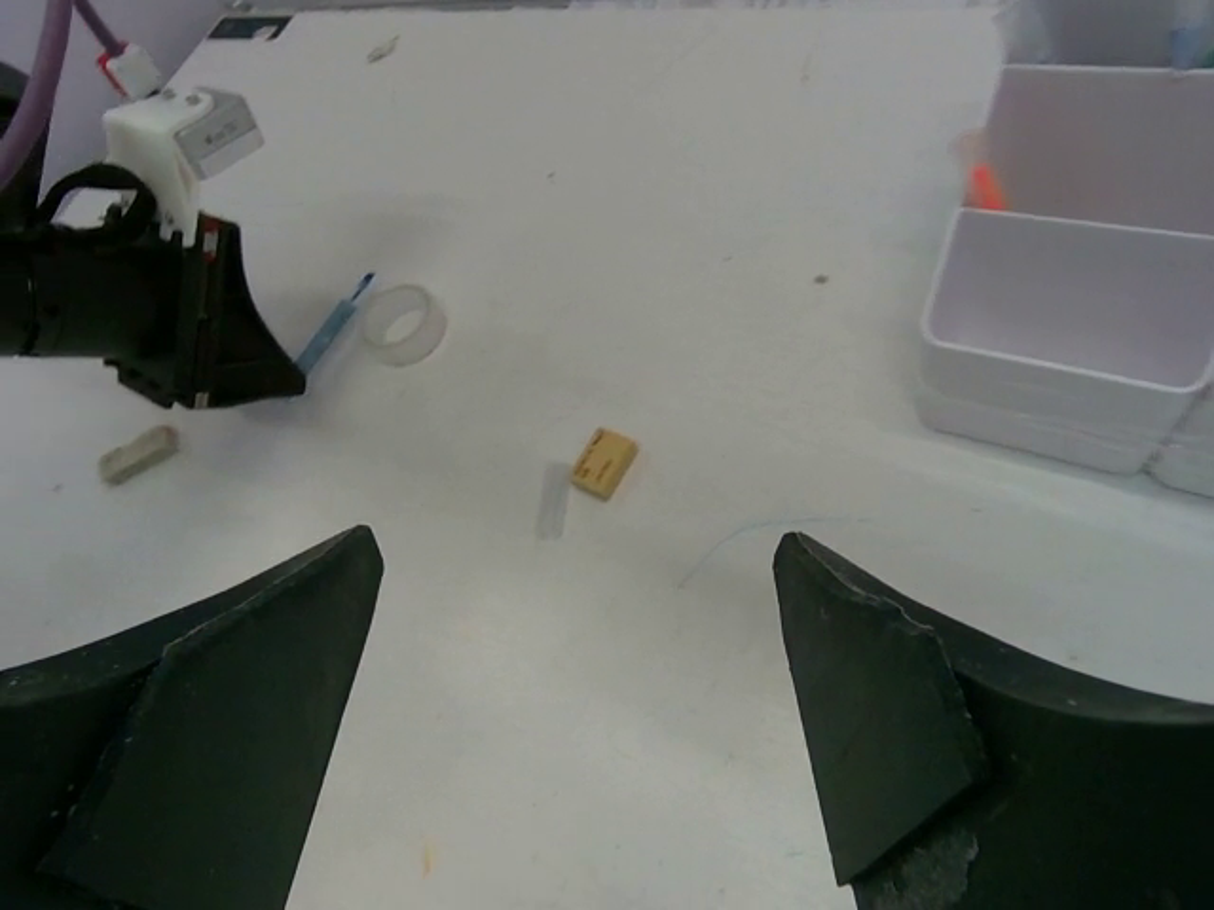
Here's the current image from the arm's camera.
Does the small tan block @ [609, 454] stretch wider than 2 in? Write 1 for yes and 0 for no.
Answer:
0
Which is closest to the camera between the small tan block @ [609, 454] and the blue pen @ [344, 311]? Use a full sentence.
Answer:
Of the small tan block @ [609, 454] and the blue pen @ [344, 311], the camera is closer to the small tan block.
